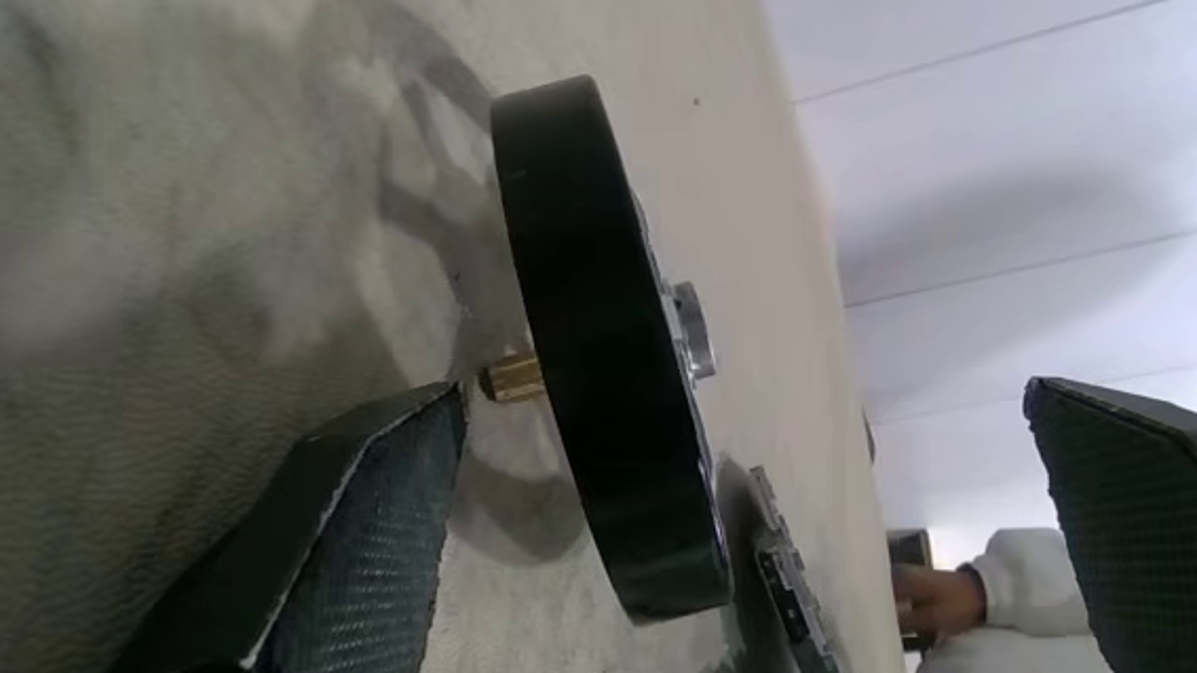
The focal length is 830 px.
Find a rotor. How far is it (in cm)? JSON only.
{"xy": [611, 439], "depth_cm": 9.8}
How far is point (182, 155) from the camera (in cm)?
8.1
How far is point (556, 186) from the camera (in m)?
0.10
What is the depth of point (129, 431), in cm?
7.0
